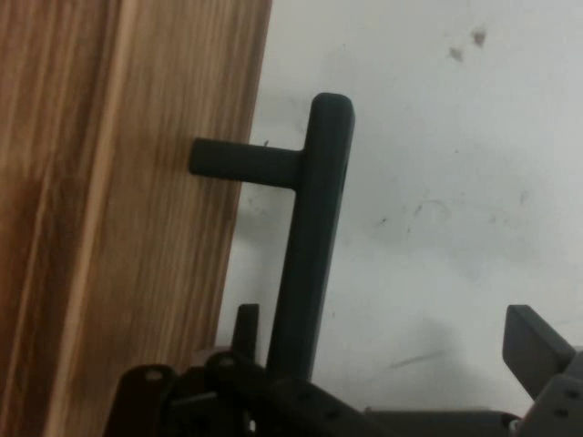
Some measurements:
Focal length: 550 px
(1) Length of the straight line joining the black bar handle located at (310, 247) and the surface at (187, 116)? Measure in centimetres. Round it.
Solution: 6cm
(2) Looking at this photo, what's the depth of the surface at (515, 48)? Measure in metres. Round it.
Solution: 0.24m
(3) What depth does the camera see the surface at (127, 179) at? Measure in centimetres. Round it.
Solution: 16cm
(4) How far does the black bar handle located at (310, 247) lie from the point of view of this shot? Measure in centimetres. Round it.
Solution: 18cm
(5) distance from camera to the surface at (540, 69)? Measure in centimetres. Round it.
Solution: 24cm
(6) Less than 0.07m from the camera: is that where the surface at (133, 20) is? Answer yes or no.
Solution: no
